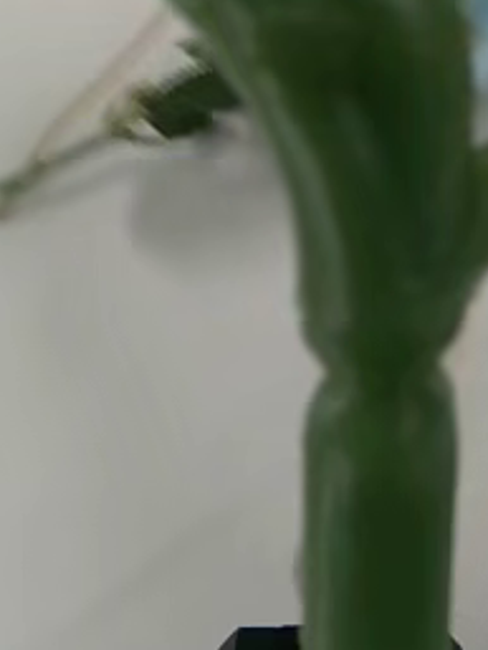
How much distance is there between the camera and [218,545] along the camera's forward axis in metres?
0.349

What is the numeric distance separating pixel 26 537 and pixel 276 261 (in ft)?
0.451

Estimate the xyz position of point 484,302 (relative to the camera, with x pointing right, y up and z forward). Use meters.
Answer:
(0.082, 0.008, 0.339)

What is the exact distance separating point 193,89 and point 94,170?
85mm

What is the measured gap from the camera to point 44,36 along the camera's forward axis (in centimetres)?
53.4

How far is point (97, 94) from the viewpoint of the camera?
0.490 meters

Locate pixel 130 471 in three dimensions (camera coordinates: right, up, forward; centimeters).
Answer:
(-4.1, -5.2, 38.1)

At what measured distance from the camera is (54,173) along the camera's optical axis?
477 millimetres

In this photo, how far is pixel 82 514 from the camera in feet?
1.254

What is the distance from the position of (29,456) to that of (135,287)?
0.254ft

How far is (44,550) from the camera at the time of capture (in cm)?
38.4

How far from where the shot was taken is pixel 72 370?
1.365ft

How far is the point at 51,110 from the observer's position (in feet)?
1.641

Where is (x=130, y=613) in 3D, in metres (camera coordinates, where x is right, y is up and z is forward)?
(-0.037, -0.095, 0.355)

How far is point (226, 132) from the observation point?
1.426 feet

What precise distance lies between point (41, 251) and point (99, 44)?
124 mm
